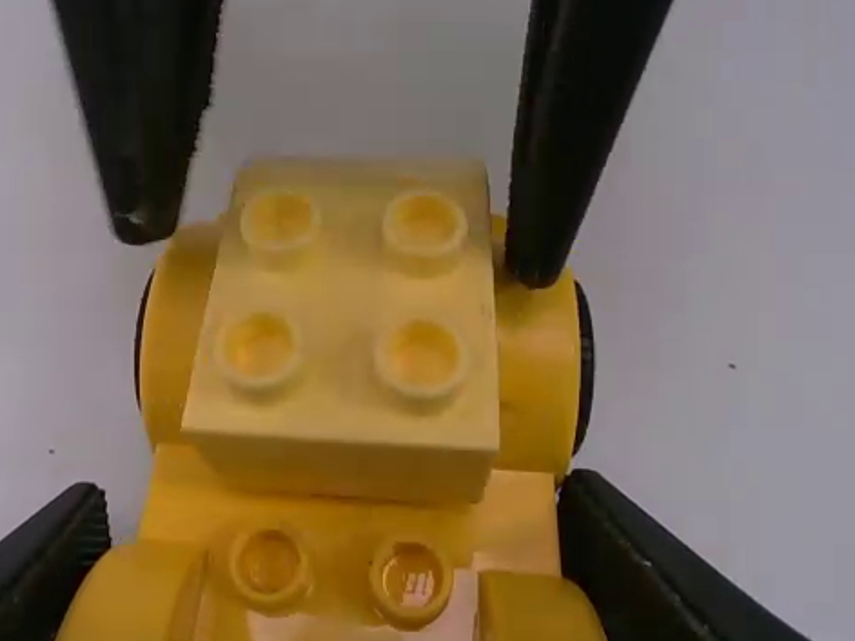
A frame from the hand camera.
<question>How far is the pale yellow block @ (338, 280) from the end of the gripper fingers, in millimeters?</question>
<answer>Distance is 35 mm.</answer>
